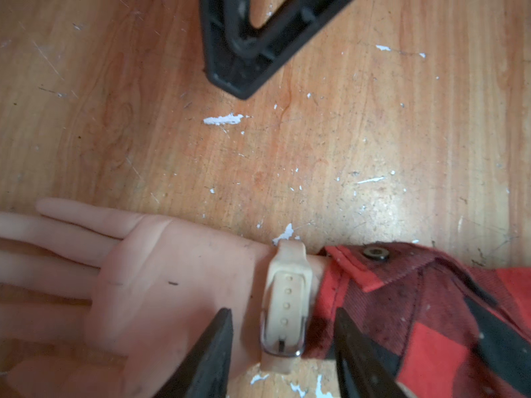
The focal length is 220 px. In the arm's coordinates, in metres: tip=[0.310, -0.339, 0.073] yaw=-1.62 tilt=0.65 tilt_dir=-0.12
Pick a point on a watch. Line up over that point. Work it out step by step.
Watch: at (284, 307)
Where the gripper would land: (281, 314)
Offset right in the image ≈ 0.001 m
Offset up in the image ≈ 0.002 m
Image right, in the arm's axes = (cos(yaw), sin(yaw)) = (cos(-1.62), sin(-1.62)) = (-0.049, -0.999)
Image up, in the arm's axes = (-sin(yaw), cos(yaw)) = (0.999, -0.049)
Move = offset right × image right + offset up × image up = 0.001 × (-0.049, -0.999) + 0.002 × (0.999, -0.049) = (0.002, -0.001) m
Target = tip + move = (0.310, -0.339) + (0.002, -0.001) = (0.312, -0.340) m
Distance to move = √(0.002² + (-0.001)²) = 0.002 m
Lined up to begin with (within 0.02 m)? 0.002 < 0.02, so yes
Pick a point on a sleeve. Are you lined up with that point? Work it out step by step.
Sleeve: at (442, 327)
Where the gripper would land: (281, 314)
Offset right in the image ≈ 0.074 m
Offset up in the image ≈ -0.007 m
Image right, in the arm's axes = (cos(yaw), sin(yaw)) = (cos(-1.62), sin(-1.62)) = (-0.049, -0.999)
Image up, in the arm's axes = (-sin(yaw), cos(yaw)) = (0.999, -0.049)
Move = offset right × image right + offset up × image up = 0.074 × (-0.049, -0.999) + (-0.007) × (0.999, -0.049) = (-0.011, -0.074) m
Target = tip + move = (0.310, -0.339) + (-0.011, -0.074) = (0.299, -0.413) m
Distance to move = √((-0.011)² + (-0.074)²) = 0.075 m
Lined up (within 0.02 m)? 0.075 ≥ 0.02, so no
